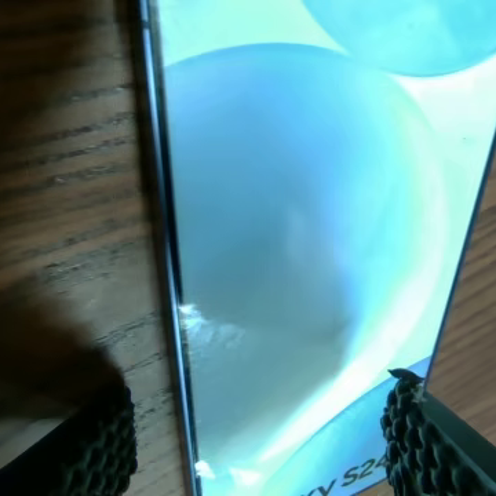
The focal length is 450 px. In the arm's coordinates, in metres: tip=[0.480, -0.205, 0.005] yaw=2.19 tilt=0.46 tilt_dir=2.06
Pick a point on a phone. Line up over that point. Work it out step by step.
Phone: at (325, 101)
Where the gripper would land: (230, 387)
Error right in the picture ≈ 0.018 m
Error up in the picture ≈ 0.061 m
Picture right, in the arm's axes = (cos(yaw), sin(yaw)) = (cos(2.19), sin(2.19)) = (-0.580, 0.814)
Picture up, in the arm's axes = (-sin(yaw), cos(yaw)) = (-0.814, -0.580)
Move = error right * picture right + error up * picture up = 0.018 * (-0.580, 0.814) + 0.061 * (-0.814, -0.580) = (-0.060, -0.021) m
Goal = tip + move = (0.480, -0.205) + (-0.060, -0.021) = (0.420, -0.226) m
Length of the move = sqrt((-0.060)^2 + (-0.021)^2) = 0.064 m
Already lined up (within 0.02 m)? 0.064 >= 0.02, so no
